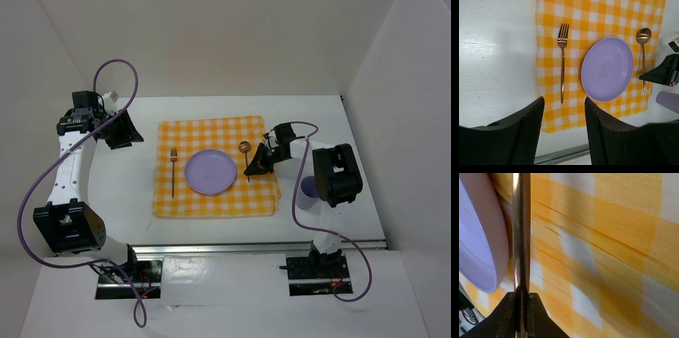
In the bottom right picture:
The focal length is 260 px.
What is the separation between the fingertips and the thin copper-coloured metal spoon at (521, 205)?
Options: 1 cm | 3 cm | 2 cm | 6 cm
6 cm
